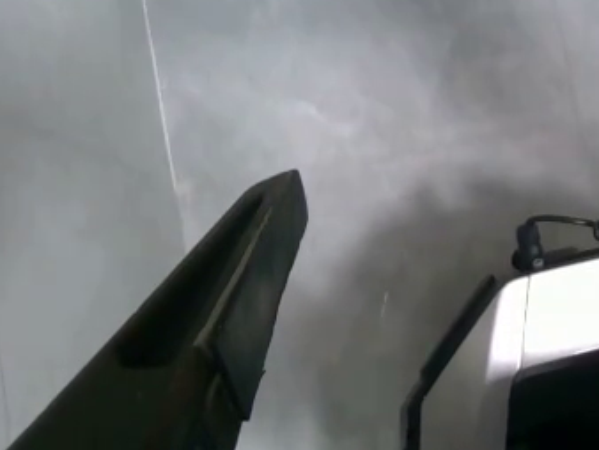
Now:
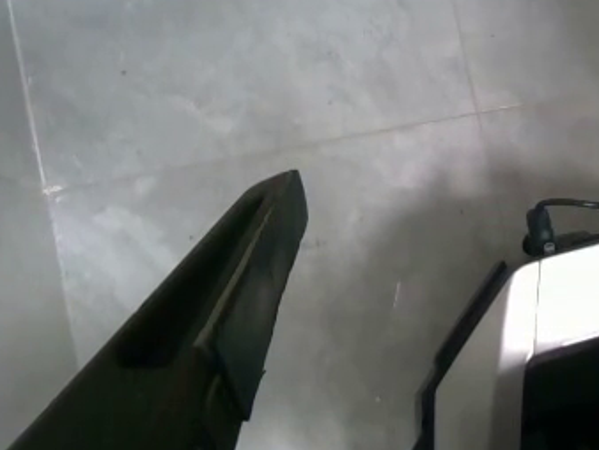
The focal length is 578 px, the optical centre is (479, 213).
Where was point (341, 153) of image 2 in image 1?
[453, 159]
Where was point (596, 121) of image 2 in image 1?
out of view
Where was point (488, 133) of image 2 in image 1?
[589, 144]
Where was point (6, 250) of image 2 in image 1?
[154, 246]
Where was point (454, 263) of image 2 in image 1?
hidden
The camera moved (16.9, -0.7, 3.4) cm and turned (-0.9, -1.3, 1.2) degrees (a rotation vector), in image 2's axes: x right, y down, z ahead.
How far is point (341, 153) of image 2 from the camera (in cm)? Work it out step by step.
Match in image 1: (453, 159)
Lens distortion: small
Corrected for the turn = (453, 159) rotated by (0.9, 1.3, -1.2) degrees = (465, 150)
Parallax in x = 465 - 341 = 124 px
Pixels from centre = 465 - 479 = -14 px
Depth = (focal length × move right - pixels from centre × move ahead) / parallax = (578 × 16.9 - (-14) × 3.4) / 124 = (9768.2 - (-47.6)) / 124 = 9815.8 / 124 = 79.2 cm
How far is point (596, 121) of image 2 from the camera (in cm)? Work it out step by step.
Match in image 1: out of view, so can't triangulate
Estimated depth ≈ 85.5 cm
